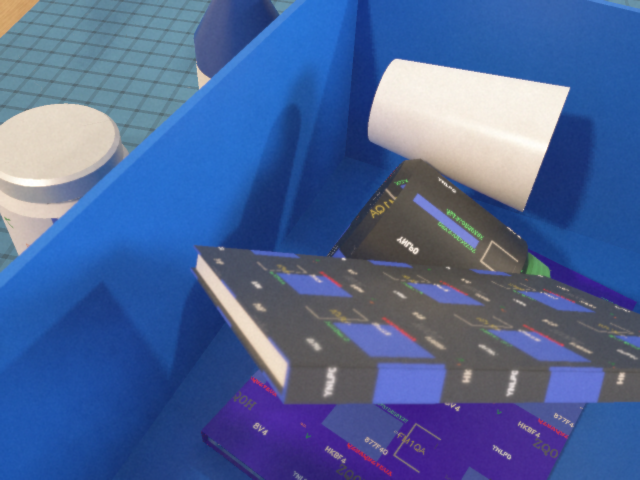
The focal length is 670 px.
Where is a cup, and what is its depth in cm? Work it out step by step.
Position in the image: (468, 125)
Edges: (378, 86), (545, 149)
Span in pixels = sqrt((545 - 378)^2 + (149 - 86)^2) = 178 px
Physical span: about 9.3 cm
Depth = focal length * physical span / span in pixels = 670 * 9.3 / 178 = 35.0 cm
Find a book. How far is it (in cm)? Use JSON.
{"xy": [419, 331], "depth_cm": 19.5}
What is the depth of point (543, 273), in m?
0.34
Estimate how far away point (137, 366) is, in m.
0.33
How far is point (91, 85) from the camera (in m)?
0.59
